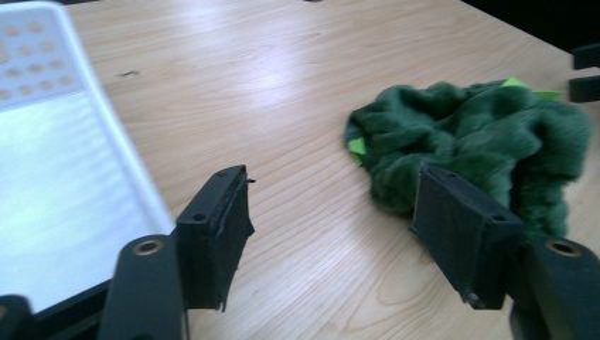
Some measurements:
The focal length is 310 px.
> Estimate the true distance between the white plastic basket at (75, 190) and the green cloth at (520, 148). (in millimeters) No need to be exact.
approx. 282 millimetres
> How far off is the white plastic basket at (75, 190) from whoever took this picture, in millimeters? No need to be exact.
approx. 215 millimetres
